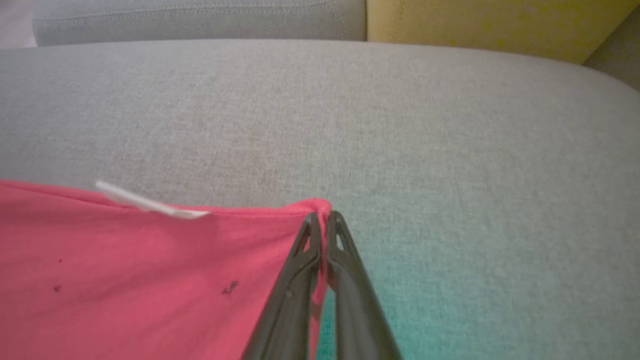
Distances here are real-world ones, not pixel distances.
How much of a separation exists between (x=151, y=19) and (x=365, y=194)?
0.423 metres

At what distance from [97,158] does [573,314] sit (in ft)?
0.957

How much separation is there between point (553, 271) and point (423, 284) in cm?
7.3

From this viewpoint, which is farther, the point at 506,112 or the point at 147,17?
the point at 147,17

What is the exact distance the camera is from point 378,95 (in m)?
0.189

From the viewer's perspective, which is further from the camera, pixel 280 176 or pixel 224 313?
pixel 280 176

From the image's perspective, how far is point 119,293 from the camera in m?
0.113

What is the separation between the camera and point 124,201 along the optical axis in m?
0.134

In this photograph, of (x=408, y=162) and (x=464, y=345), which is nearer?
(x=464, y=345)

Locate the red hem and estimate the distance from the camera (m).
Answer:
(200, 270), 0.120 m

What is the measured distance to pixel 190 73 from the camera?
0.205 m

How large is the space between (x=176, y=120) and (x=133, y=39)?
315 mm

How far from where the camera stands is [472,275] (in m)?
0.126

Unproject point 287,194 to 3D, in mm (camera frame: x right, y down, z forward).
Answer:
(-20, -4, 145)

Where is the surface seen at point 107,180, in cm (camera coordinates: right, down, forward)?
(-13.2, -1.2, 14.9)

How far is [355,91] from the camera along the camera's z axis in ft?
0.628

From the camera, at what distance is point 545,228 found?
13.9 cm

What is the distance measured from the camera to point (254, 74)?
0.666 ft
